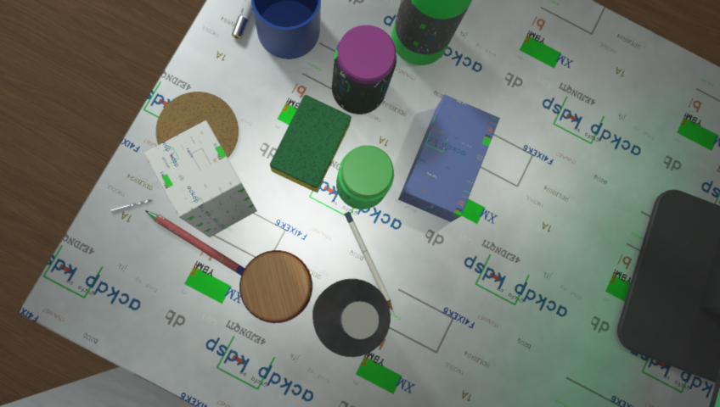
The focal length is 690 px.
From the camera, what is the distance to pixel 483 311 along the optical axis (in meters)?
0.867

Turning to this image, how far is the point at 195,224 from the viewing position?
0.730m

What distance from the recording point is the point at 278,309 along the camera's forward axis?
754mm

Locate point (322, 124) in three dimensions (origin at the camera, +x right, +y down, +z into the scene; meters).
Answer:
(-0.047, -0.098, 0.848)

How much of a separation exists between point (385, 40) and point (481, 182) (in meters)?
0.237

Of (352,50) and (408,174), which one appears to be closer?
(352,50)

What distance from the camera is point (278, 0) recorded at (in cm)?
89.8

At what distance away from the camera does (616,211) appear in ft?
2.949

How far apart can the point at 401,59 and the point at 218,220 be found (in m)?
0.326

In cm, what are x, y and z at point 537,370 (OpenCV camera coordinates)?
(22.3, 21.0, 86.2)

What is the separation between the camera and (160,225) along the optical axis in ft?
2.802

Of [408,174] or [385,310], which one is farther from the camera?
[408,174]

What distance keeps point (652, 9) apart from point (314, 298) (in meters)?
1.491

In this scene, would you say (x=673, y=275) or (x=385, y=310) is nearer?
(x=385, y=310)

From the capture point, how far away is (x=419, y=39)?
0.826m

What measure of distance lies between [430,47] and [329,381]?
42.8 centimetres

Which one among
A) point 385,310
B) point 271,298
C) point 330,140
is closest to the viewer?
point 385,310

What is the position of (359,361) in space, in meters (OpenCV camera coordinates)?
(-0.001, 0.195, 0.847)

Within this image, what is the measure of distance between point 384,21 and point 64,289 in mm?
528

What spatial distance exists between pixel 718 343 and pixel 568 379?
0.652ft

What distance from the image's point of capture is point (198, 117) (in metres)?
0.873

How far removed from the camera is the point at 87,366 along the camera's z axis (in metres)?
1.645

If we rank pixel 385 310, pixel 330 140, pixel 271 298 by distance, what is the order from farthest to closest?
pixel 330 140
pixel 271 298
pixel 385 310
